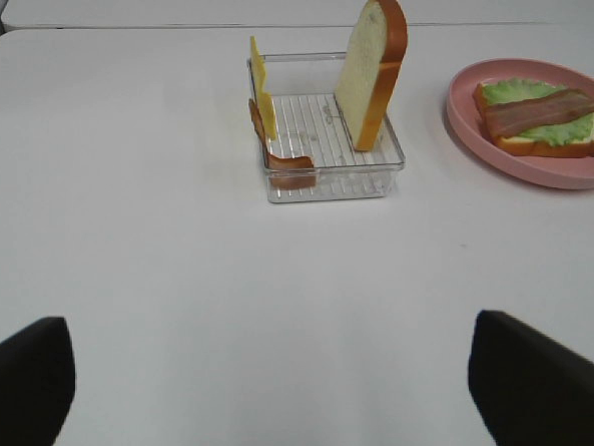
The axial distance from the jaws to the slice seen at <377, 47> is 39.1 centimetres.
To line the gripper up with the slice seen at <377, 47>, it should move 10.5 centimetres right and 5.7 centimetres up.
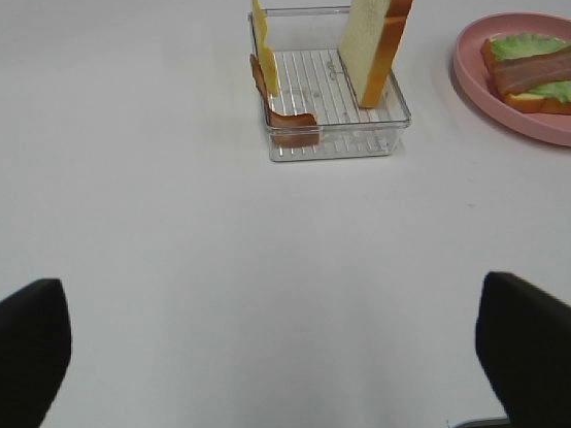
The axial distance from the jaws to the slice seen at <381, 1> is 39.2 centimetres.
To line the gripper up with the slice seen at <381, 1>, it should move 10.5 centimetres right and 5.7 centimetres up.
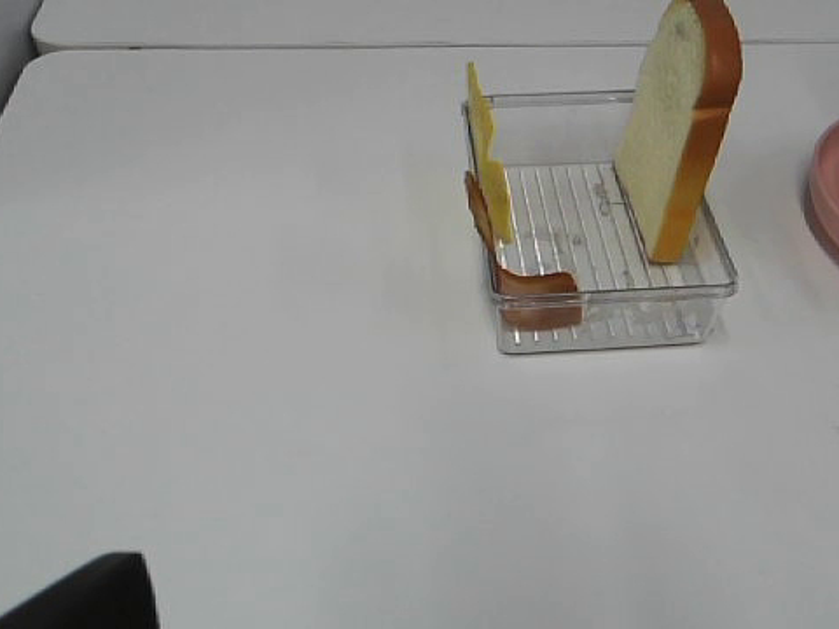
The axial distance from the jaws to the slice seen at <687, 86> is 39.1 centimetres.
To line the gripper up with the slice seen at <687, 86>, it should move 10.5 centimetres right and 5.5 centimetres up.
